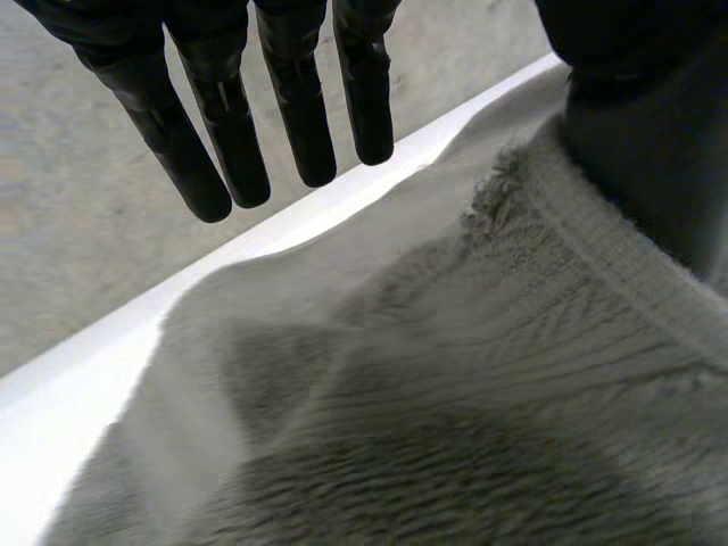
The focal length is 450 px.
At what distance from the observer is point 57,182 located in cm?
50.7

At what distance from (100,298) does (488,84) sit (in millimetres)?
645

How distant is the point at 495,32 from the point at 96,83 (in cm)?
57.3

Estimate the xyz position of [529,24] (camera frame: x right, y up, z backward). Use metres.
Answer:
(0.269, 0.414, -0.725)

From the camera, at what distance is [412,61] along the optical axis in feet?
2.147

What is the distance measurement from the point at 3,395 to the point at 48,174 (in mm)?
244

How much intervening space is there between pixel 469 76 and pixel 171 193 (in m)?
0.478

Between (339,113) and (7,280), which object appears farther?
(339,113)

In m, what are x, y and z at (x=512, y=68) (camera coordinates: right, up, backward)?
(0.241, 0.341, -0.726)

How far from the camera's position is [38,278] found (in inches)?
20.37

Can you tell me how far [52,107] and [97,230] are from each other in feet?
0.462

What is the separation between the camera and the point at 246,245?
53.8 cm

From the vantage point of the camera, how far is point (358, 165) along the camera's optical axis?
2.109ft

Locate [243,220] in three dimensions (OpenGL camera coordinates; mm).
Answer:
(-163, 76, -600)

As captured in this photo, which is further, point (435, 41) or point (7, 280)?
point (435, 41)

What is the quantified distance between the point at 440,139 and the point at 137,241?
40.6 centimetres

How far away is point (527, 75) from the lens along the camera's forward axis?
2.266ft

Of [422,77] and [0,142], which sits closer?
[0,142]

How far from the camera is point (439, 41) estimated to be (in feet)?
2.184

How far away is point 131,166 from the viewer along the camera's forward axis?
53.4 centimetres

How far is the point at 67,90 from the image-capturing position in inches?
19.42
